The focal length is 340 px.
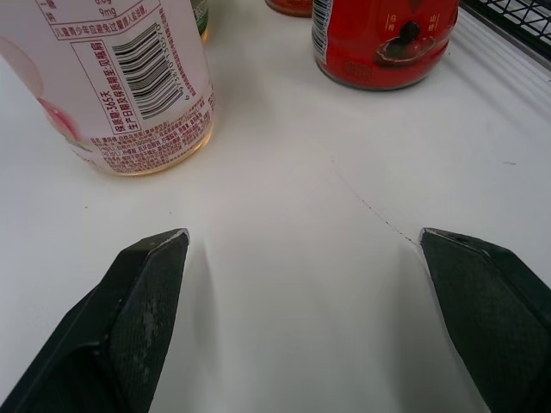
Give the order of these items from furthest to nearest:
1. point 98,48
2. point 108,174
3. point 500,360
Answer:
point 108,174 → point 98,48 → point 500,360

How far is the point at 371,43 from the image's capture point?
13.7 centimetres

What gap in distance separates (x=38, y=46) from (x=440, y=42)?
0.144 meters

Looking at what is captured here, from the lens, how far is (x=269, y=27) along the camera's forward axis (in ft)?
0.615

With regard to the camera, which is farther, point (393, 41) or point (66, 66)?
point (393, 41)

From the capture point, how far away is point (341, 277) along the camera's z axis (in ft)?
0.354

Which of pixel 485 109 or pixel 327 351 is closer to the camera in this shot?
pixel 327 351

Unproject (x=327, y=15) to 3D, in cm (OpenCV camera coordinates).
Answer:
(2.1, -7.9, 13.8)

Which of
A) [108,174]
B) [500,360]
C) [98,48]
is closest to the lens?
[500,360]

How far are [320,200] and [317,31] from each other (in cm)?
7.8

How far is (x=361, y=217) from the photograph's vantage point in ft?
0.392

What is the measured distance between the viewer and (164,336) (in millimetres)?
78

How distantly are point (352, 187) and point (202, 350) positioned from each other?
0.076m

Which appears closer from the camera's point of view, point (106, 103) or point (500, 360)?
point (500, 360)

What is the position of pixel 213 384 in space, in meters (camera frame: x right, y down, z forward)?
(-0.017, 0.049, 0.094)

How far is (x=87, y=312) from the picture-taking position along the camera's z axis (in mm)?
60

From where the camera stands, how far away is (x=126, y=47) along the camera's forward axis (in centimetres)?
9.6

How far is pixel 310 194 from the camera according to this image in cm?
12.7

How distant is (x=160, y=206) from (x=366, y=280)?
79mm

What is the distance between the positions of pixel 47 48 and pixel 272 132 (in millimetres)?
82

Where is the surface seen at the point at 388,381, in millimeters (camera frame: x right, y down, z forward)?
(30, 47, 91)

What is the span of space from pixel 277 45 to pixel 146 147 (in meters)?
0.097

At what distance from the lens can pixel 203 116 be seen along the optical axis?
13.4 centimetres
